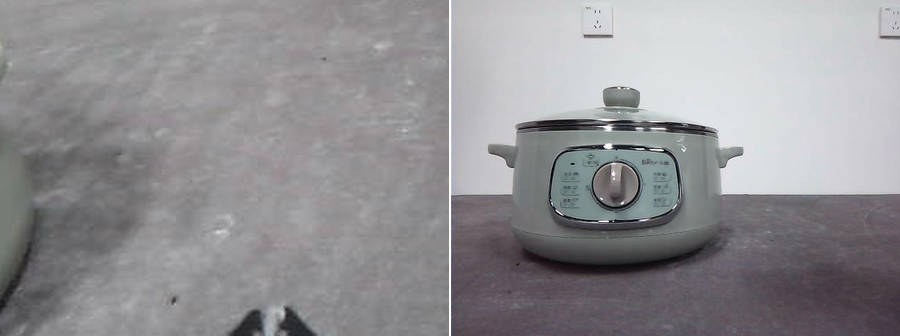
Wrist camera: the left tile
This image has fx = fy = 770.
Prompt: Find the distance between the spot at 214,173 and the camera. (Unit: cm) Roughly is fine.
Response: The spot at 214,173 sits about 43 centimeters away.

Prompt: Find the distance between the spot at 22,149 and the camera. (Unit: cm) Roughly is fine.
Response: The spot at 22,149 sits about 52 centimeters away.

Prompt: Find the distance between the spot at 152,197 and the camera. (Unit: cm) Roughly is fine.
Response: The spot at 152,197 sits about 43 centimeters away.

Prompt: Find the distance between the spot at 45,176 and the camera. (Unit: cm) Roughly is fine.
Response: The spot at 45,176 sits about 48 centimeters away.

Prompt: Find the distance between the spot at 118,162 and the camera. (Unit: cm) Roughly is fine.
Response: The spot at 118,162 sits about 47 centimeters away.

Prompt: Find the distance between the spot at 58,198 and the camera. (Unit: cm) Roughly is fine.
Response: The spot at 58,198 sits about 45 centimeters away.

